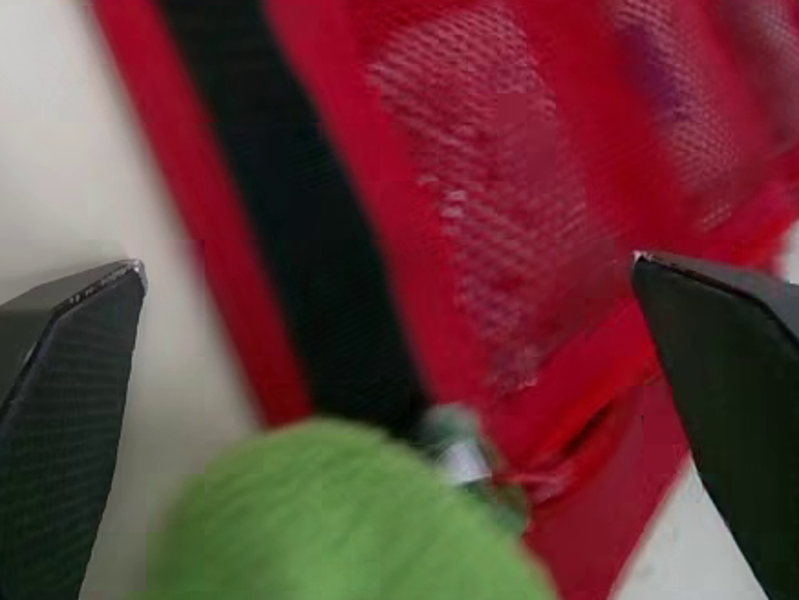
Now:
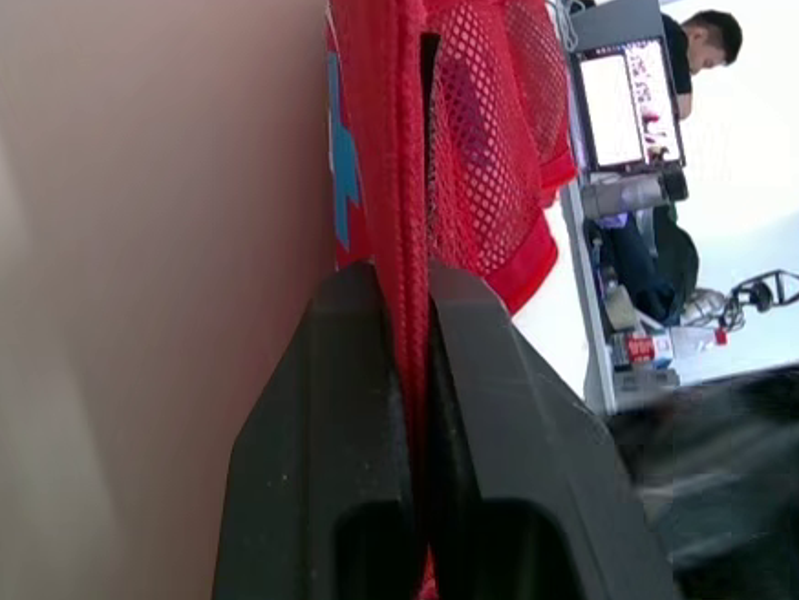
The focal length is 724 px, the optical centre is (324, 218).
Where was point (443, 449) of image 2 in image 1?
on the gripper
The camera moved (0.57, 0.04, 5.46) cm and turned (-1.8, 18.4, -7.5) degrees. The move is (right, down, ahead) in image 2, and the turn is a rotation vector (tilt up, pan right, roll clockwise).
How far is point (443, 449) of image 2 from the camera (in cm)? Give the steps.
Match in image 1: it moves with the camera, so can't triangulate
Depth by eye ≈ 6.3 cm
